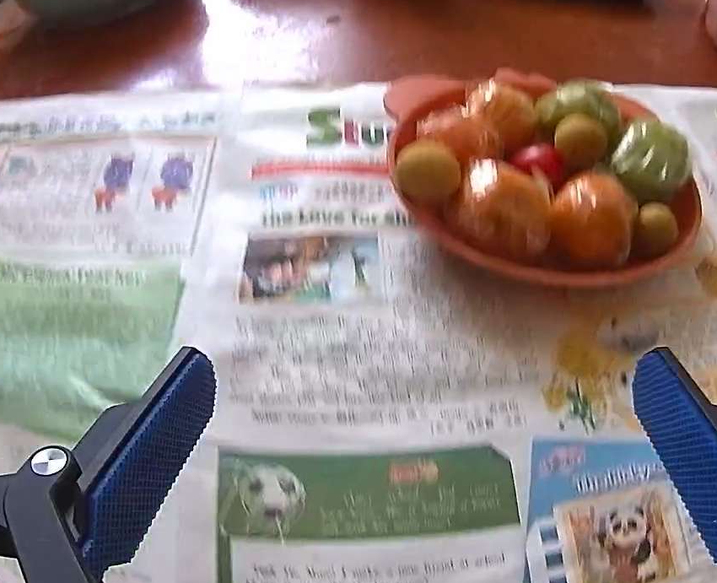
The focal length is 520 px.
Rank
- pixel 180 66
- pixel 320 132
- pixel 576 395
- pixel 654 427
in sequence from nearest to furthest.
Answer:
pixel 654 427, pixel 576 395, pixel 320 132, pixel 180 66

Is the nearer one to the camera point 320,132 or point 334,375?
point 334,375

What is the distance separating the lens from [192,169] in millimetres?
254

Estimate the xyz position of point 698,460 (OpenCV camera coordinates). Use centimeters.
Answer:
(6.0, 3.3, 7.6)

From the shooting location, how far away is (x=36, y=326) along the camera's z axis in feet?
0.66

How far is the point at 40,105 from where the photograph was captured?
0.28 metres

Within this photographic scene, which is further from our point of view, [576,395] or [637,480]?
[576,395]

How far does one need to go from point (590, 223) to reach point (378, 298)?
92 millimetres

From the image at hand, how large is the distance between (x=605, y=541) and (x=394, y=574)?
0.246 ft

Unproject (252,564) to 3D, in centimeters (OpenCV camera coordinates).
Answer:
(-3.7, 9.3, 15.6)

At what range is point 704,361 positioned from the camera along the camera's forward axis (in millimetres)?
194

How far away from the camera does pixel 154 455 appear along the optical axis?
0.291 ft

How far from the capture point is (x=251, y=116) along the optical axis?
0.27 metres

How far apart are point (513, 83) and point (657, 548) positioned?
24.0 centimetres

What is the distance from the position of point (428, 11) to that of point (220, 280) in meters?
0.28

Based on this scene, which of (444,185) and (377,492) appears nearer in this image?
(377,492)

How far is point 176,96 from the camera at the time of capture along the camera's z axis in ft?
0.92

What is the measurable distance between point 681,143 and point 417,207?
135 millimetres

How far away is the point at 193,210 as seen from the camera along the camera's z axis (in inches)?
9.44

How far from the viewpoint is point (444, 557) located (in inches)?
6.23

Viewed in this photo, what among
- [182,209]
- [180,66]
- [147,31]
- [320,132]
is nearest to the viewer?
[182,209]

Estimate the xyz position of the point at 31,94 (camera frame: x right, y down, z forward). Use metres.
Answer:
(-0.238, -0.127, 0.298)

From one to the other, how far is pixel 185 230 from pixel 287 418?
0.336ft
